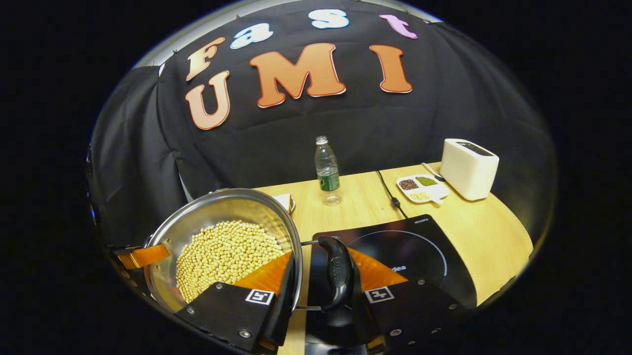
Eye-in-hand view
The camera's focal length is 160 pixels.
which of the pot located at 217,207 and the small divided dish located at 422,187 does the camera see from farther away
Reply in plain English.
=> Between the small divided dish located at 422,187 and the pot located at 217,207, the one that lies farther from the camera is the small divided dish.
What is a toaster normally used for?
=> It is used for browning slices of bread with heat.
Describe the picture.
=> A gripper with orange fingers is at the handle of a metal pot of yellowish beans, on a wooden table with a cooktop, a bottle, a divided dish and a white appliance, in front of a black cloth with colourful letters.
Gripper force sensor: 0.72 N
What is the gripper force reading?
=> 0.72 N
The small divided dish located at 422,187 from the pot located at 217,207, distance? Round it. Reply in plain English.
=> The actual distance between the small divided dish located at 422,187 and the pot located at 217,207 is close to 55 centimetres.
For this image, is the camera closer to the black induction cooktop located at 419,251 or not, when compared with the surface at 423,185? Write 1 for yes and 0 for no.
=> 1
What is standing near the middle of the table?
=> A clear plastic bottle
